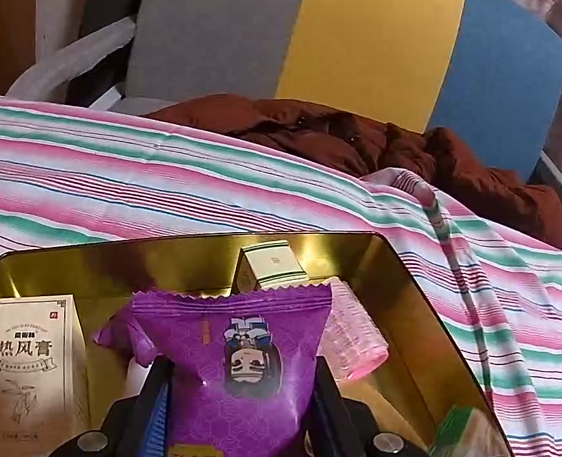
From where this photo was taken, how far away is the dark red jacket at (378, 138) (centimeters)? 84
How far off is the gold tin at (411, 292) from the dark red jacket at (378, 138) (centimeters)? 63
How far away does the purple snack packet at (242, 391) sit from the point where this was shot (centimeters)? 9
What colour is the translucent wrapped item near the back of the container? Pink
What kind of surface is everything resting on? It all rests on a surface covered with a striped cloth.
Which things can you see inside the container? A purple packet, a pale box with Chinese writing, a small cream-and-green box and a pink wrapped item
